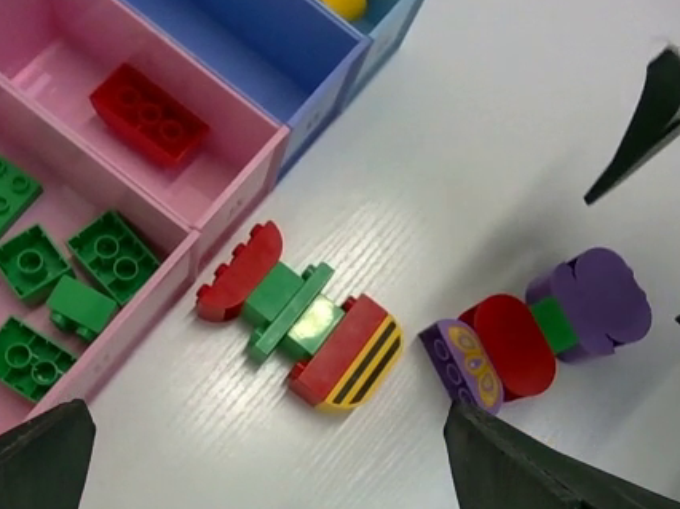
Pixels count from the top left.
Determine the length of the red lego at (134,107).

6.5 cm.

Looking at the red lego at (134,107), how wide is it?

3.6 cm.

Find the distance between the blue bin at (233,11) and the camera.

38.8 cm.

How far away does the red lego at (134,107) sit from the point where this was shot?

36.4 cm.

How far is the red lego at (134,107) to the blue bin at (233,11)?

9.2 cm.

